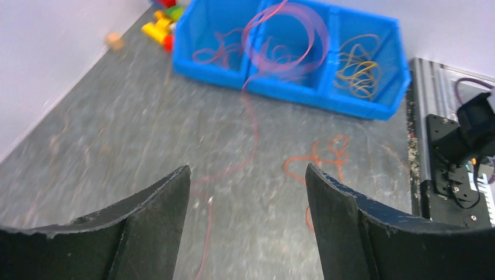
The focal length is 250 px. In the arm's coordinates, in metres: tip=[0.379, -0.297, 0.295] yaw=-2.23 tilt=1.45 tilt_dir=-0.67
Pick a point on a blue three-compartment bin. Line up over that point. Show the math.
Blue three-compartment bin: at (292, 94)
Going straight down, the gripper lands at: (238, 252)
Offset right in the picture ≈ 0.104 m
Offset up in the picture ≈ 0.295 m
Picture right, in the arm's axes = (cos(yaw), sin(yaw)) = (cos(-2.23), sin(-2.23)) = (-0.612, -0.790)
Picture up, in the arm's axes = (-sin(yaw), cos(yaw)) = (0.790, -0.612)
Move = offset right × picture right + offset up × picture up = 0.104 × (-0.612, -0.790) + 0.295 × (0.790, -0.612) = (0.169, -0.263) m
New position = tip + move = (0.379, -0.297) + (0.169, -0.263) = (0.548, -0.560) m
Distance to move = √(0.169² + (-0.263)²) = 0.313 m
Lined up to begin with (within 0.02 m)? 0.313 ≥ 0.02, so no
